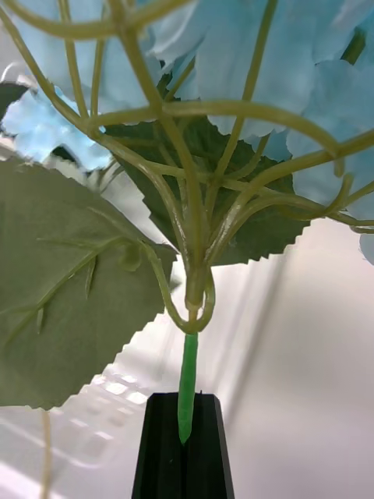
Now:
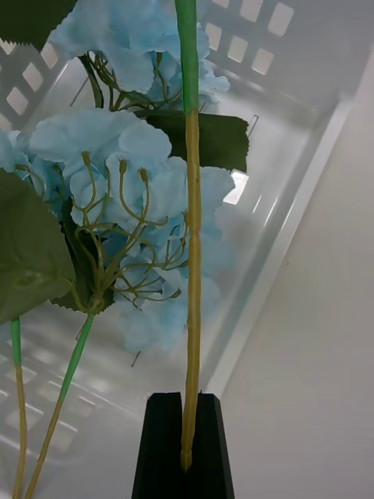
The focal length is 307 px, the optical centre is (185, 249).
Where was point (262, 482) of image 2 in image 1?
[281, 475]
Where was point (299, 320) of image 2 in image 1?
[301, 326]
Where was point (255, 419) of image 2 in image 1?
[268, 420]
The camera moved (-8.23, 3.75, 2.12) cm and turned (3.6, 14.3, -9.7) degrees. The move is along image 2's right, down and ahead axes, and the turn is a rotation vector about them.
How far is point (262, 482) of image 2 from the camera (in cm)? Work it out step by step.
Same point in image 1: (281, 475)
Lens distortion: too large to triangulate
Depth by eye ≈ 25.2 cm
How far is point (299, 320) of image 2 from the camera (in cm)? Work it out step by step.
Same point in image 1: (301, 326)
Lens distortion: small
Without the rotation = (301, 326) rotated by (-3.6, -14.3, 9.7) degrees = (206, 354)
Parallax in x = 206 − 299 = -93 px
Pixels from centre = 206 − 185 = 21 px
Depth = (focal length × move right − pixels from centre × move ahead) ÷ parallax = (307 × (-8.23) − 21 × 2.12) ÷ (-93) = (-2526.61 − 44.52) ÷ (-93) = -2571.13 ÷ (-93) = 27.6 cm
